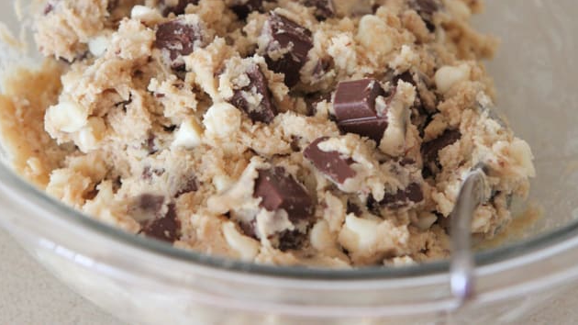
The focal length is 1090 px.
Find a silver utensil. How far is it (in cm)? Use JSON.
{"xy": [465, 236], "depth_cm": 28.8}
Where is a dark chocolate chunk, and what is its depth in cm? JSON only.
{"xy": [289, 42], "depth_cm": 35.0}
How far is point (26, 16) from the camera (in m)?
0.407
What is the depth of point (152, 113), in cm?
34.8
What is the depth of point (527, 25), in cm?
43.7
